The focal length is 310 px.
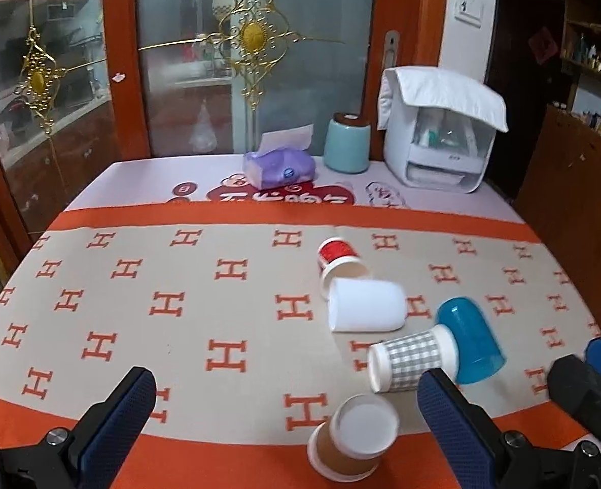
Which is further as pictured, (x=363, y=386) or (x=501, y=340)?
(x=501, y=340)

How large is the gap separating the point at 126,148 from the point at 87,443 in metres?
0.901

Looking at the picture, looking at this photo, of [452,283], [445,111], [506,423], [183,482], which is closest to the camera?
[183,482]

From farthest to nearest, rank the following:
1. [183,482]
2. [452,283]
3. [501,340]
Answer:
[452,283], [501,340], [183,482]

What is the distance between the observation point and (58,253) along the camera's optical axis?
45.4 cm

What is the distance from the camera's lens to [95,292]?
39.1 centimetres

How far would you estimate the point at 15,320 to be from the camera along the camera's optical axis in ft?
1.066

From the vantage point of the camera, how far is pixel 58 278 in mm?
406

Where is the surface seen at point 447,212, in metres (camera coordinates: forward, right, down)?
(0.654, 0.332, -0.081)

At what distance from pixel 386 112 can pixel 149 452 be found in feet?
2.760

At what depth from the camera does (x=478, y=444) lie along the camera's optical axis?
0.061 meters

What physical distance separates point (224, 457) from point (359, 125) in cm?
68.7

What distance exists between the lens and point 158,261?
1.496 feet

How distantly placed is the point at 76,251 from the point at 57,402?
30.2 cm

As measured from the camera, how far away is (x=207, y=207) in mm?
584

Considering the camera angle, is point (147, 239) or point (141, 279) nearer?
point (141, 279)

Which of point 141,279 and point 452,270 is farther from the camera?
point 452,270

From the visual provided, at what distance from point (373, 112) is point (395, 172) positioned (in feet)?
0.601

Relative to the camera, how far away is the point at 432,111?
62.5 centimetres

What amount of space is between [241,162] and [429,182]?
1.553ft

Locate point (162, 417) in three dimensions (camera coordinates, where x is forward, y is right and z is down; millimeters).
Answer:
(266, -144, 177)

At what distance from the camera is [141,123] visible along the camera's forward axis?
73.5 cm

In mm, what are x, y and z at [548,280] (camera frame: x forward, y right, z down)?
(499, 522, 55)
